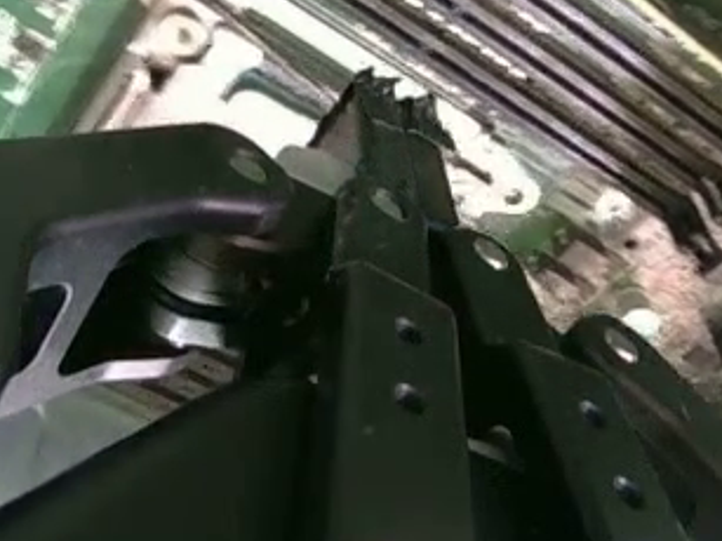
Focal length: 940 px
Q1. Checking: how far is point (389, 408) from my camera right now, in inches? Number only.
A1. 3.2

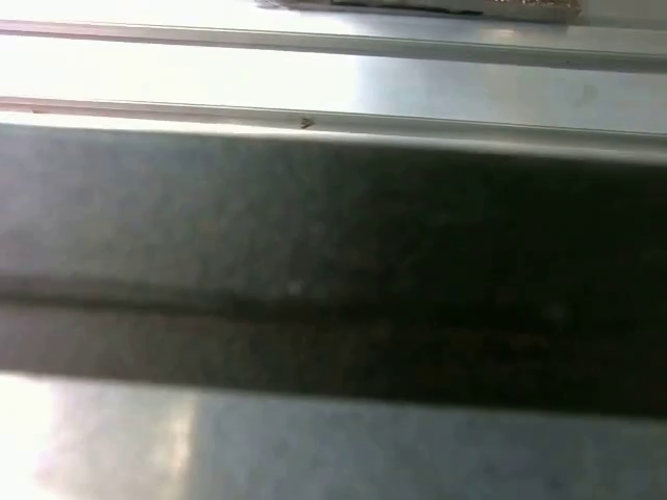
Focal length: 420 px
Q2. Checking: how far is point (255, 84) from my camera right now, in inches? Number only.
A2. 7.9

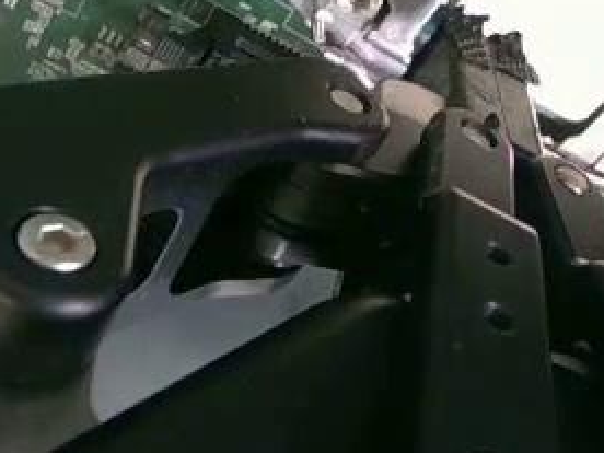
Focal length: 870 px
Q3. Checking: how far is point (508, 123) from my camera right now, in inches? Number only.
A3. 5.1

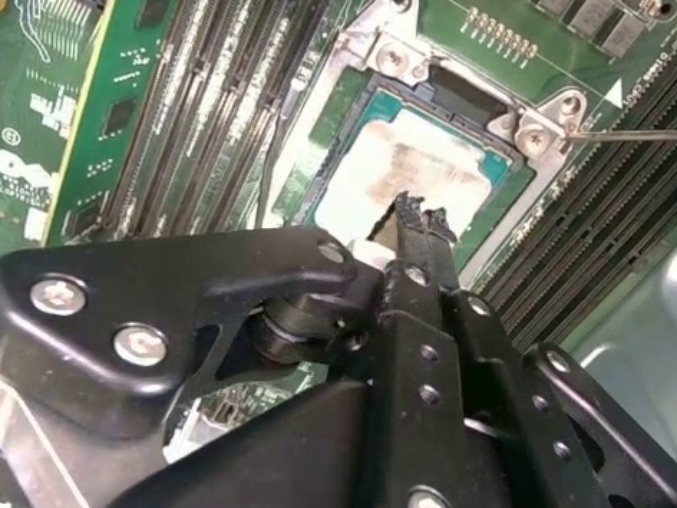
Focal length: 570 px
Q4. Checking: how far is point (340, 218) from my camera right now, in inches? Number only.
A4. 6.9

